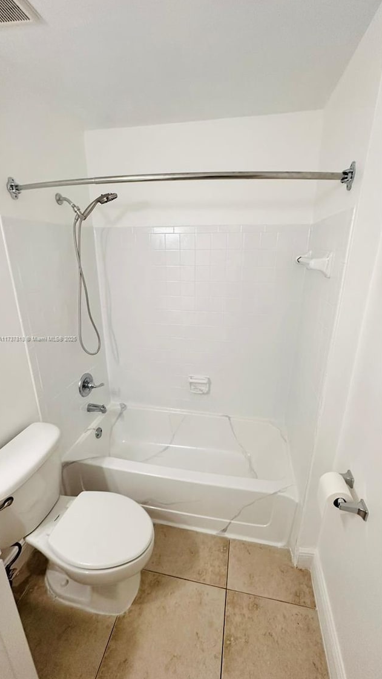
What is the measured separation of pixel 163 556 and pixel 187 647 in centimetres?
36

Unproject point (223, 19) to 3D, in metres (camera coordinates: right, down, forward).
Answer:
(0.10, -0.97, 0.82)

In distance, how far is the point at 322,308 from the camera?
3.98 ft

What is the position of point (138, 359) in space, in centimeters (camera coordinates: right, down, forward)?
(-39, 15, 199)

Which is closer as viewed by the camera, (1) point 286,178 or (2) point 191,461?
(1) point 286,178

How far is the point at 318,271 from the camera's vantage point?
1.31 m

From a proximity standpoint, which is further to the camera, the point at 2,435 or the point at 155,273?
the point at 155,273

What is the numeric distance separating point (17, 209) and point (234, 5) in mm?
1017

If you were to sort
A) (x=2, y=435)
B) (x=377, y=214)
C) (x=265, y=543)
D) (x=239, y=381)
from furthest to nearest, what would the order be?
(x=239, y=381) → (x=265, y=543) → (x=2, y=435) → (x=377, y=214)

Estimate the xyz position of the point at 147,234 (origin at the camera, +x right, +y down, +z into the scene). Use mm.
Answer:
(-272, -653, 1695)

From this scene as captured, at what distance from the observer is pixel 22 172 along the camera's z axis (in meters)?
1.16

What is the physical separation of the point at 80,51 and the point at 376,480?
168 cm

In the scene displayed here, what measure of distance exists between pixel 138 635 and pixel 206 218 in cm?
202

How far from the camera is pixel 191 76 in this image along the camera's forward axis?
1084 millimetres

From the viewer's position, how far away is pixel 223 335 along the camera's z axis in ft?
5.93

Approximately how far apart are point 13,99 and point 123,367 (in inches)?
59.9

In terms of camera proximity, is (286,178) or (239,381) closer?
(286,178)

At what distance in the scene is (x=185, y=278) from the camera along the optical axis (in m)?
1.73

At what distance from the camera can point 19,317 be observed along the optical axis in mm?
1189

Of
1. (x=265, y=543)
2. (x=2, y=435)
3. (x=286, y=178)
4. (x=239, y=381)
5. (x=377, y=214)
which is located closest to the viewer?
(x=377, y=214)

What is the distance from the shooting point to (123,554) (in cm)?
104

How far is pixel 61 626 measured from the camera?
115 centimetres

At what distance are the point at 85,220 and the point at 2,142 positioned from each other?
60 centimetres
